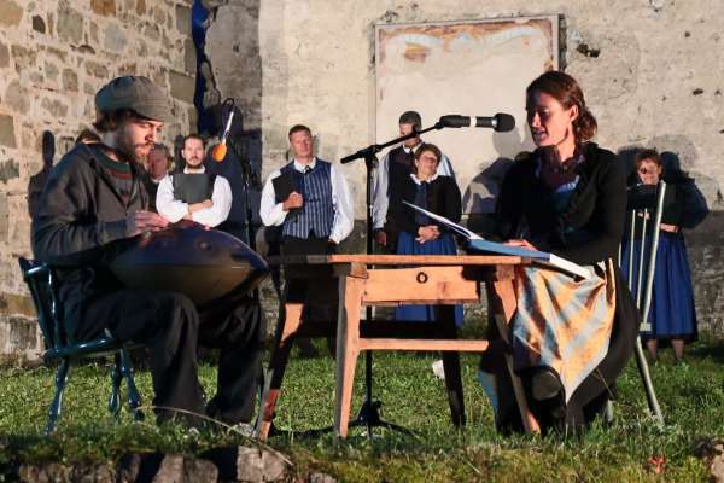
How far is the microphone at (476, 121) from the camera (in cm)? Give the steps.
Edges: (436, 122), (515, 122)
Physical span parallel to the image plane ≈ 31.0 cm
Span in the image = 515 − 436 = 79 px
Focal length ≈ 1510 px
Depth = focal length × physical span / span in the image = 1510 × 31.0 / 79 = 592.5 cm
